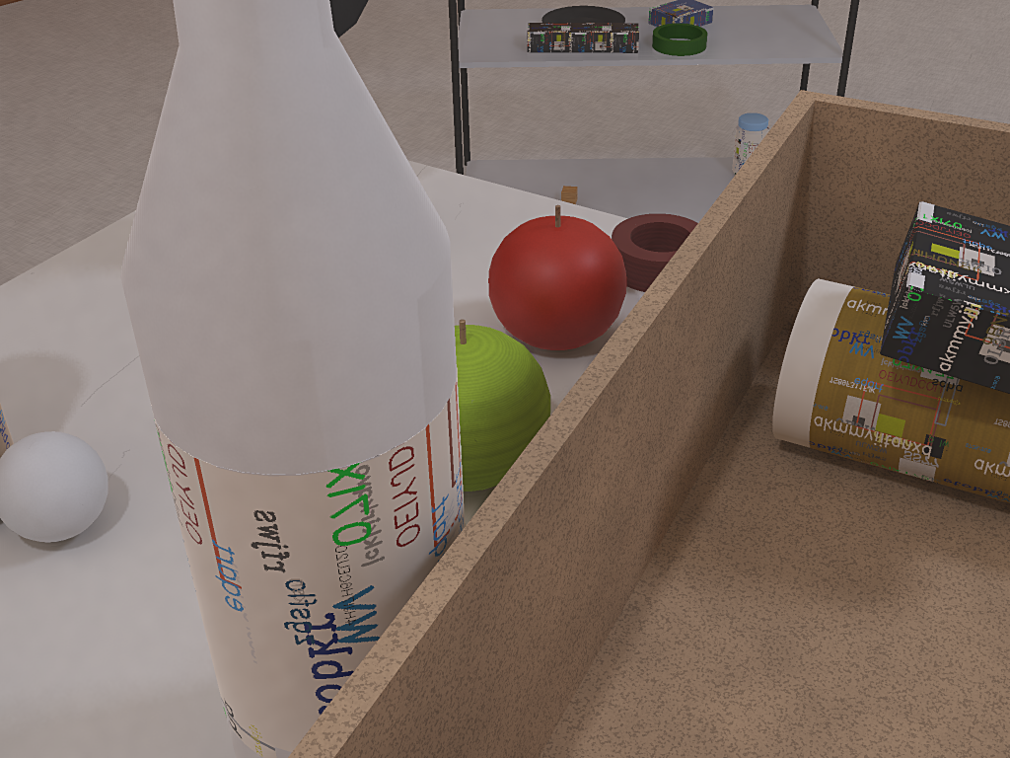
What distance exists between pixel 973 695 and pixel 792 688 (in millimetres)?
60

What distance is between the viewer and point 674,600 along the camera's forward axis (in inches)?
17.13

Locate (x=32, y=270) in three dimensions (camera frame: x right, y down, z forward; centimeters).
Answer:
(-25.4, -5.8, 64.2)

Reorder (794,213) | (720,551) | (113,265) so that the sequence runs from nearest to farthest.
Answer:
(720,551), (794,213), (113,265)

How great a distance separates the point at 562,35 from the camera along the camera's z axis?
6.623ft

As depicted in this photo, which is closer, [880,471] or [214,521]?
[214,521]

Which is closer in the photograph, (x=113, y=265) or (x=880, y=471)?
(x=880, y=471)

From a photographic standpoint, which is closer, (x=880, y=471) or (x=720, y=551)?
(x=720, y=551)

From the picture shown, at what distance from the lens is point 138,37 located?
304.2cm

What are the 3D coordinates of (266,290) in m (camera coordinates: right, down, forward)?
(-0.049, -0.018, 0.246)

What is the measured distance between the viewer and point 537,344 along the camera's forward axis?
55.5cm

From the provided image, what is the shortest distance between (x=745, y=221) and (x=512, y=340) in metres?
0.102

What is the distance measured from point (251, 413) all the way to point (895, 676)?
0.255 meters

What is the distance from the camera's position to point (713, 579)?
443 mm

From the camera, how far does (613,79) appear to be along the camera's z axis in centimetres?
275.9

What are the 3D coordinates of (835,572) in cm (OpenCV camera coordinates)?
(12.3, 7.2, 44.5)

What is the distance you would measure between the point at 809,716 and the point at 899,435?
0.392 ft

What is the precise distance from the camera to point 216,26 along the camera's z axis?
232mm

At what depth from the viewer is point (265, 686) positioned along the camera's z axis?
1.038 ft

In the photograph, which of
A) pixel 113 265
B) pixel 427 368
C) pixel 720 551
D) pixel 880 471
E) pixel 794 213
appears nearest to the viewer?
pixel 427 368

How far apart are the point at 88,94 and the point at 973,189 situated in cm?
258.8

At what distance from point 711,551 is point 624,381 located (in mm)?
122

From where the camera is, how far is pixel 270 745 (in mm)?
333
